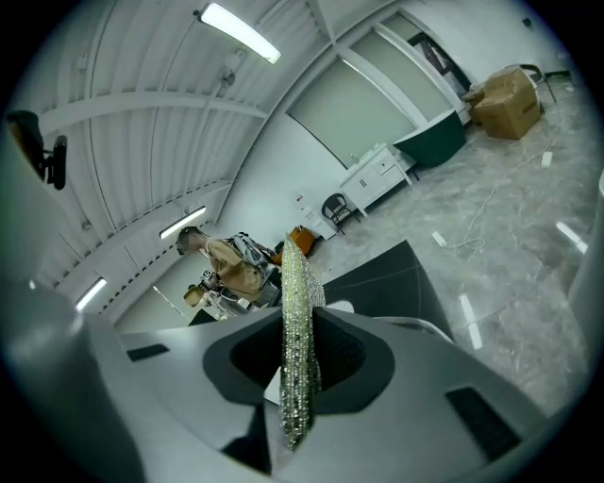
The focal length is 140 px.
Is point column 321, row 189 in excess of 5 ft from the lens? Yes.
Is point column 224, row 168 in excess of 6 ft from the lens? Yes.
Is point column 382, row 294 in excess of 0.6 ft from the lens? Yes.
Is point column 358, row 230 in excess of 10 ft from the lens? No.
Is point column 392, row 175 in excess of 12 ft from the lens? No.
Is point column 181, row 158 in excess of 2 ft from the lens? Yes.
